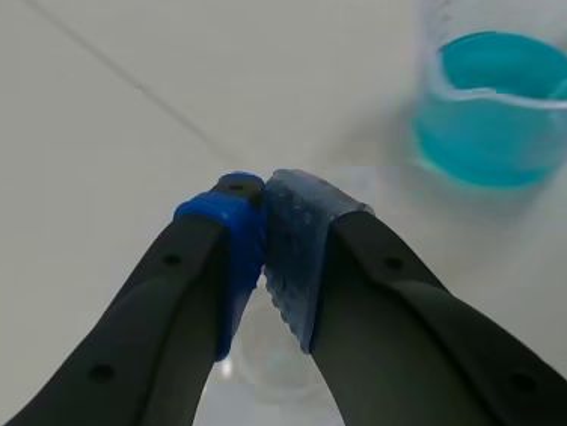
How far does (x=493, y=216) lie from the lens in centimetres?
30.0

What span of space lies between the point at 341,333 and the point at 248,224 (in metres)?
0.026

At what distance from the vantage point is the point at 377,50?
347 mm

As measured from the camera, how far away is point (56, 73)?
1.184 feet

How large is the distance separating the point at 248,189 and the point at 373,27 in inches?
10.58

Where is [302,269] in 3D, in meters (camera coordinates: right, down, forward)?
(0.003, 0.010, 0.109)

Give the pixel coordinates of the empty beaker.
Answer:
(270,385)

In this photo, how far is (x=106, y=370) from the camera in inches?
2.59

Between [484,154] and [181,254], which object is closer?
[181,254]

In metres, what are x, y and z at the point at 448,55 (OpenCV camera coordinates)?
(0.083, -0.081, 0.309)

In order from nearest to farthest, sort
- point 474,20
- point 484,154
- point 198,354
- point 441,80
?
1. point 198,354
2. point 441,80
3. point 484,154
4. point 474,20

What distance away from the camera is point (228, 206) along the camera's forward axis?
104mm

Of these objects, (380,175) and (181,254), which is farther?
(380,175)

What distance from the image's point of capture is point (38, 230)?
318 mm

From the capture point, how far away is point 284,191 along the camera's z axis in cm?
11.4

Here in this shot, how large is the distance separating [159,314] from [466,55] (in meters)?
0.280

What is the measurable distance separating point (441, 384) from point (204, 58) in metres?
0.313

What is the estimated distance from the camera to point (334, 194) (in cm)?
11.0
